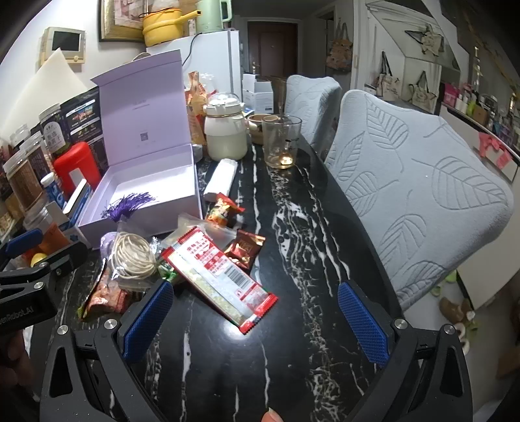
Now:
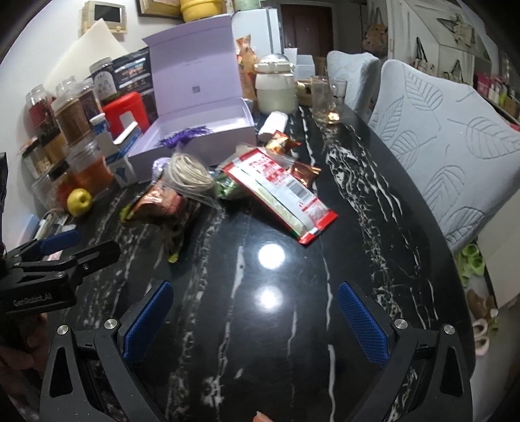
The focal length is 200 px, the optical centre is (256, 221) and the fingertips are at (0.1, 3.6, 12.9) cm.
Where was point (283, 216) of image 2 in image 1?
[221, 307]
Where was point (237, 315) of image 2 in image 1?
[189, 395]
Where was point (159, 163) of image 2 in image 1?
[104, 240]
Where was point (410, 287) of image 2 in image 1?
[350, 363]
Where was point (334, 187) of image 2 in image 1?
[278, 261]
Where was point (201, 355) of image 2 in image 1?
out of view
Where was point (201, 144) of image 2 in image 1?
[144, 216]
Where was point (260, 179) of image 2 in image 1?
[198, 267]
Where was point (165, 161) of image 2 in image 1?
[111, 238]
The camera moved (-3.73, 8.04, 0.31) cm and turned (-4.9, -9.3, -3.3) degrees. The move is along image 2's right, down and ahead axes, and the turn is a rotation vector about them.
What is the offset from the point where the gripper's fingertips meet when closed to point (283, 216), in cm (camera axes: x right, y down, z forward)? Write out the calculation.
In image 1: (221, 307)
Lens distortion: too large to triangulate
Depth by eye: about 21.1 cm
Right of the camera = (x - centre x) * depth / focal length = (283 - 256) * 21.1 / 200 = 2.8 cm
Down from the camera = (y - centre y) * depth / focal length = (216 - 221) * 21.1 / 200 = -0.5 cm
Offset = (right, down, depth) - fingertips = (2.8, -0.5, 21.1) - (0.1, 3.6, 12.9) = (2.7, -4.1, 8.2) cm
Would closing now pinch that exact spot? no
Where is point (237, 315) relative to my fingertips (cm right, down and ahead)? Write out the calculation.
In image 1: (189, 395)
Lens distortion: too large to triangulate
Depth by eye: about 16.0 cm
Right of the camera: about -1.6 cm
Down from the camera: about 8.2 cm
Offset = (right, down, depth) - fingertips = (-1.6, 8.2, 16.0) - (0.1, 3.6, 12.9) = (-1.7, 4.6, 3.1) cm
Would closing now pinch that exact spot? no
